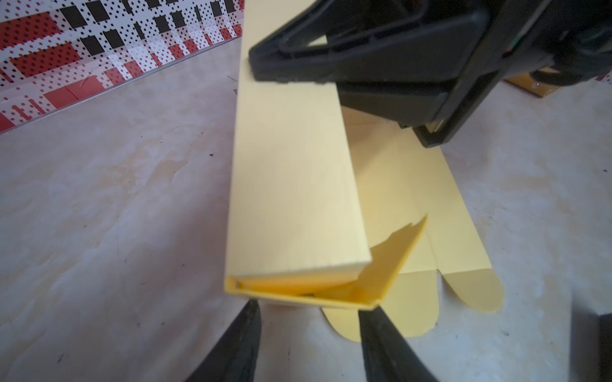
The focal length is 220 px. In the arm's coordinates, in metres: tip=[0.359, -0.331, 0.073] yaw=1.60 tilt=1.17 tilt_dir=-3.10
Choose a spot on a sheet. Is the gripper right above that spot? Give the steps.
Sheet: at (291, 185)
Going straight down, the gripper lands at: (311, 336)
Error right in the image ≈ -0.004 m
Error up in the image ≈ 0.024 m
Image right, in the arm's axes = (cos(yaw), sin(yaw)) = (cos(1.60), sin(1.60)) = (-0.029, 1.000)
Image up, in the arm's axes = (-sin(yaw), cos(yaw)) = (-1.000, -0.029)
Move = error right × image right + error up × image up = -0.004 × (-0.029, 1.000) + 0.024 × (-1.000, -0.029) = (-0.024, -0.005) m
Goal = tip + move = (0.359, -0.331) + (-0.024, -0.005) = (0.335, -0.336) m
Distance to move = √((-0.024)² + (-0.005)²) = 0.025 m
Lined up (within 0.02 m)? 0.025 ≥ 0.02, so no
